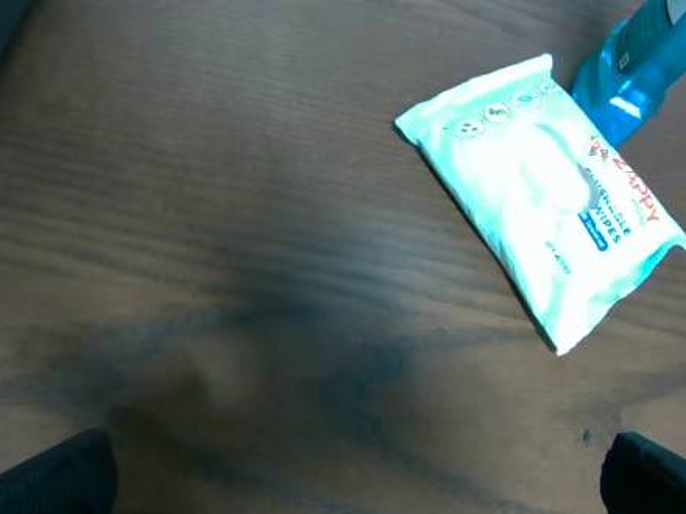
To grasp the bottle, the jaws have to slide right.
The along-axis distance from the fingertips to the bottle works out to 17 centimeters.
